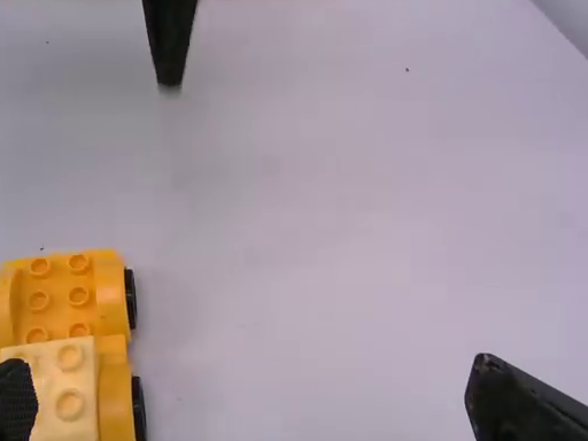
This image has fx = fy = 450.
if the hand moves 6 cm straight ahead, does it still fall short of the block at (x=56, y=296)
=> Yes.
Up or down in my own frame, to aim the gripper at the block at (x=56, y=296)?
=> In the end effector's frame, the vertical direction toward the block at (x=56, y=296) is down.
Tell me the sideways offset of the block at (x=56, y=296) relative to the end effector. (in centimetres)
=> The side offset from the fingertips to the block at (x=56, y=296) works out to 8.0 cm left.
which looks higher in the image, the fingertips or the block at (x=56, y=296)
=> The block at (x=56, y=296) is higher in the image.
